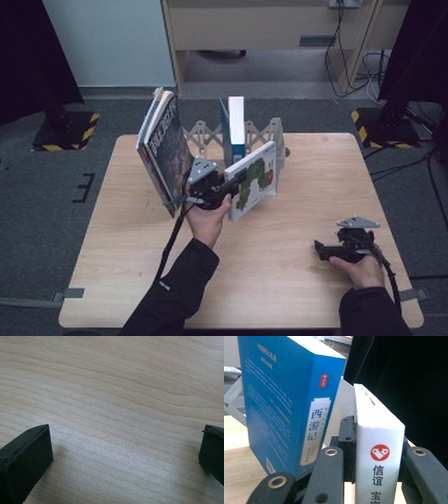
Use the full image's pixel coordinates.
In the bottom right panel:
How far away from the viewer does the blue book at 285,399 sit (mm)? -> 154 mm
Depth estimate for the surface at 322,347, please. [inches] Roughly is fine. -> 5 in
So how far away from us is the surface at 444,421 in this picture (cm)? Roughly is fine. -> 78 cm
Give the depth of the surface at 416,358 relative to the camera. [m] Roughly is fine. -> 1.09 m
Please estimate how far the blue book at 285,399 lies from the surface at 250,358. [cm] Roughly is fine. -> 9 cm
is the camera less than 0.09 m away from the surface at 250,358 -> nope
